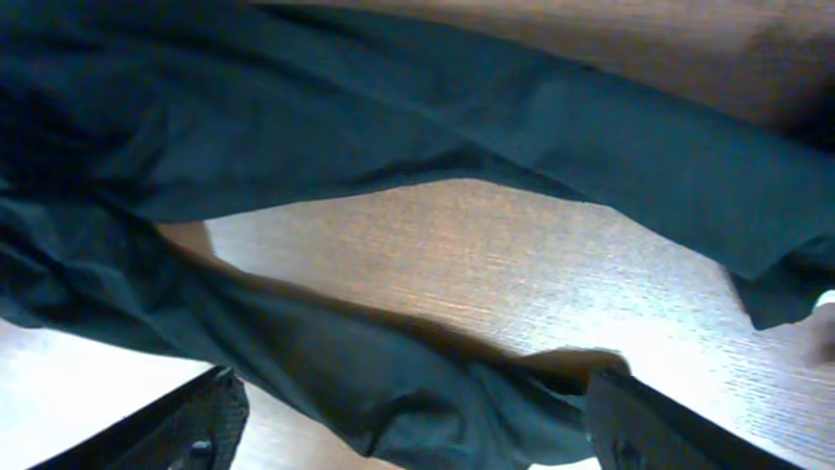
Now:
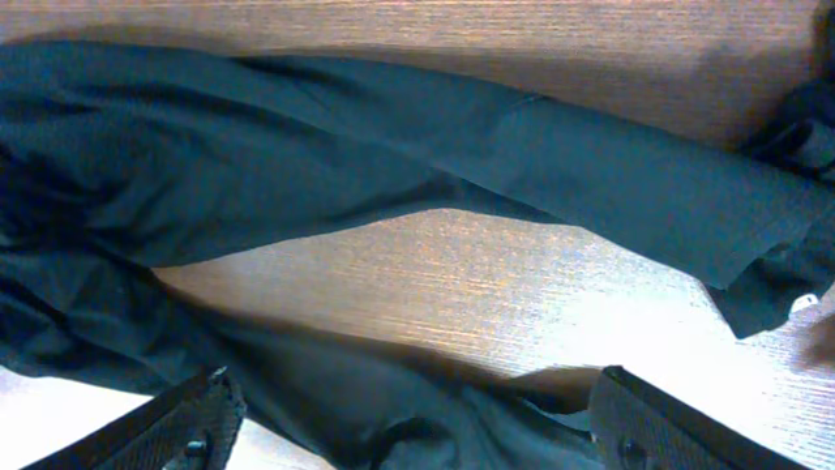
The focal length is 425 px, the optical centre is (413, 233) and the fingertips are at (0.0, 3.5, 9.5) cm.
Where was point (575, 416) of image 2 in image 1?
[584, 397]
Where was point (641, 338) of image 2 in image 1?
[657, 324]
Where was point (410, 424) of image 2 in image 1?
[414, 397]
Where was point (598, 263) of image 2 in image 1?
[621, 244]
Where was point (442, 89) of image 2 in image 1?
[477, 52]
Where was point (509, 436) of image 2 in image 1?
[515, 414]
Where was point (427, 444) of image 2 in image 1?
[431, 418]
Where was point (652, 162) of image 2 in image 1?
[697, 143]
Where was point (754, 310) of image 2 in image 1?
[778, 302]
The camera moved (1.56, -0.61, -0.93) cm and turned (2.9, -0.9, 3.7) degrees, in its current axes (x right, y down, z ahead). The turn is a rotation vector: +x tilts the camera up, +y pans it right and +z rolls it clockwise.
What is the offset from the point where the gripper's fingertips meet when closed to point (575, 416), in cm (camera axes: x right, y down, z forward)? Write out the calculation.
Match in image 1: (584, 397)
Lens distortion: small
Corrected for the turn = (584, 397) rotated by (-2.9, 0.9, -3.7) degrees = (607, 411)
Shift in x = 607 - 575 = 32 px
Pixels from centre = 607 - 413 = 194 px
Depth = (focal length * move right - pixels from centre * move ahead) / shift = (425 * 1.56 - 194 * (-0.93)) / 32 = (663 - (-180.42)) / 32 = 843.42 / 32 = 26.4 cm
Right of the camera = (x - centre x) * depth / focal length = (575 - 413) * 26.4 / 425 = 10.1 cm
Down from the camera = (y - centre y) * depth / focal length = (416 - 233) * 26.4 / 425 = 11.4 cm
From the fingertips = (right, down, depth) - fingertips = (10.1, 11.4, 26.4) - (0.0, 3.5, 9.5) = (10.1, 7.9, 16.9) cm
Between the fingers? no
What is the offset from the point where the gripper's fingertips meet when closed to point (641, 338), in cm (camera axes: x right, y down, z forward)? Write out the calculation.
Match in image 1: (657, 324)
Lens distortion: small
Corrected for the turn = (657, 324) rotated by (-2.9, 0.9, -3.7) degrees = (675, 331)
Shift in x = 675 - 641 = 34 px
Pixels from centre = 675 - 413 = 262 px
Depth = (focal length * move right - pixels from centre * move ahead) / shift = (425 * 1.56 - 262 * (-0.93)) / 34 = (663 - (-243.66)) / 34 = 906.66 / 34 = 26.7 cm
Right of the camera = (x - centre x) * depth / focal length = (641 - 413) * 26.7 / 425 = 14.3 cm
Down from the camera = (y - centre y) * depth / focal length = (338 - 233) * 26.7 / 425 = 6.6 cm
From the fingertips = (right, down, depth) - fingertips = (14.3, 6.6, 26.7) - (0.0, 3.5, 9.5) = (14.3, 3.1, 17.2) cm
Between the fingers? no
